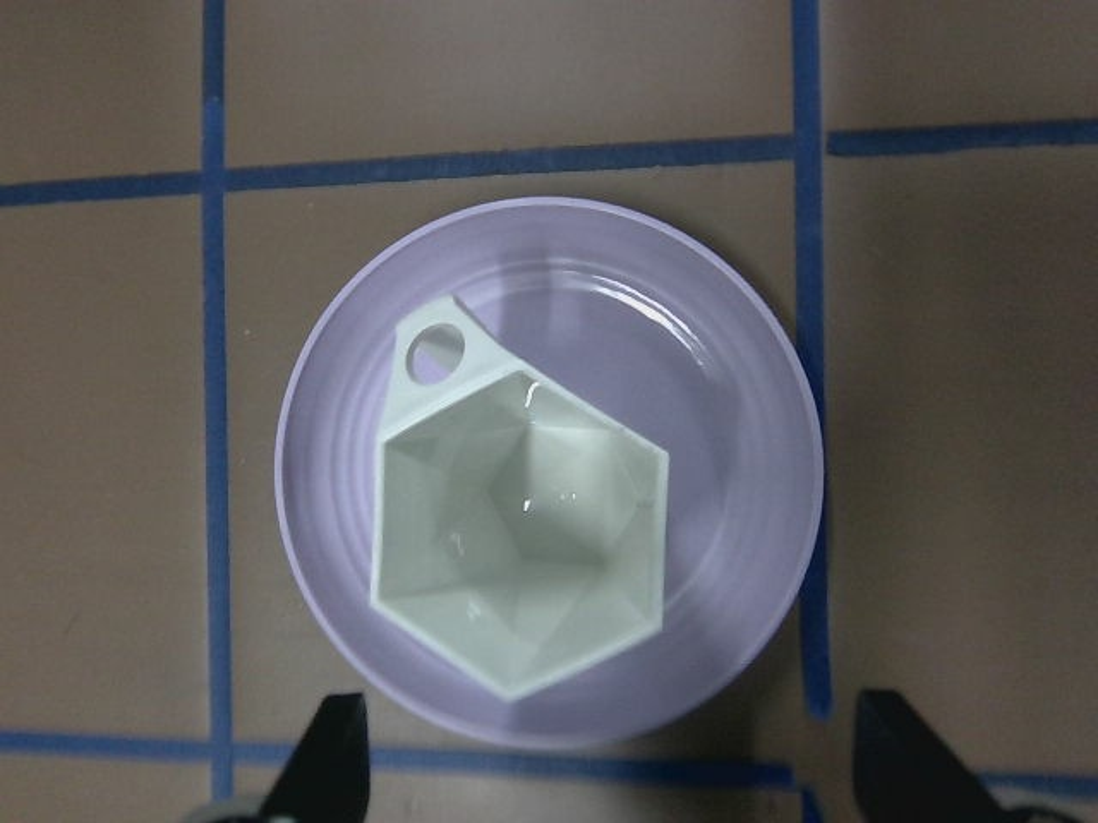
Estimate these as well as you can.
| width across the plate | 199 millimetres |
